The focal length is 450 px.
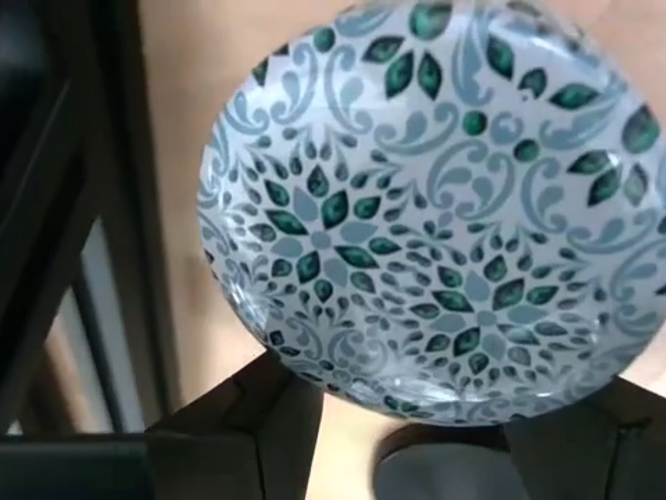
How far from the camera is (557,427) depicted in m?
0.07

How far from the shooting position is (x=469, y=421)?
0.213ft

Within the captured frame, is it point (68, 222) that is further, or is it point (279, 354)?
point (68, 222)

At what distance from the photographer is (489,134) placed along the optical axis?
48 millimetres

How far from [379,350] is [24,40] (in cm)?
7.8

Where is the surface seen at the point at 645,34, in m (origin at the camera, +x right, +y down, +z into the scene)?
(0.047, -0.033, 0.065)

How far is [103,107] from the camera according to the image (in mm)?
93

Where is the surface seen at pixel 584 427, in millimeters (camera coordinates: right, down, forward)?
(37, 26, 63)

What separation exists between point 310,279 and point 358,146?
0.066ft

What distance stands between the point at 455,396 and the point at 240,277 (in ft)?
0.12

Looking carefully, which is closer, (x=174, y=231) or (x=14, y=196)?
(x=14, y=196)

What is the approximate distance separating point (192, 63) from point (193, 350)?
8.7 centimetres

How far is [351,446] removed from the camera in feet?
0.46

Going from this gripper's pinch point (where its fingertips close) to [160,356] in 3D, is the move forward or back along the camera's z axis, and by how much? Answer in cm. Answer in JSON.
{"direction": "forward", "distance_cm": 3.0}

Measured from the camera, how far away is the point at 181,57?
9.1 centimetres

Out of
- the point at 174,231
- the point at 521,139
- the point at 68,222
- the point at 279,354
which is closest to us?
the point at 521,139

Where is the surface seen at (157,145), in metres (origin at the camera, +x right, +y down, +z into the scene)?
(-0.039, -0.024, 0.103)

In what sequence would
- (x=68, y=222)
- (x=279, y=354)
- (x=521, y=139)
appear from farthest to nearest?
(x=68, y=222) → (x=279, y=354) → (x=521, y=139)

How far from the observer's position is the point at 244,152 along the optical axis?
5.7 centimetres

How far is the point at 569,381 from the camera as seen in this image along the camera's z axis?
5.8 cm

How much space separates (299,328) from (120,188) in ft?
0.20

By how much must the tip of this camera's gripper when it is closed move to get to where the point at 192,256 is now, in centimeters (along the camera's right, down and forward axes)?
(-5.3, -1.9, 1.0)

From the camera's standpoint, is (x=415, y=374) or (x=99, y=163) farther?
(x=99, y=163)

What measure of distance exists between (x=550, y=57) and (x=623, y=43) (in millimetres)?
35

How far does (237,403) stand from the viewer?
66 mm

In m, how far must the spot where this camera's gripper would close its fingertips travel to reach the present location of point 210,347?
0.06

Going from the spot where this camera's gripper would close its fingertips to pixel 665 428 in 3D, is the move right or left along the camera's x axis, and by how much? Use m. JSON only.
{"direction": "right", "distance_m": 0.026}
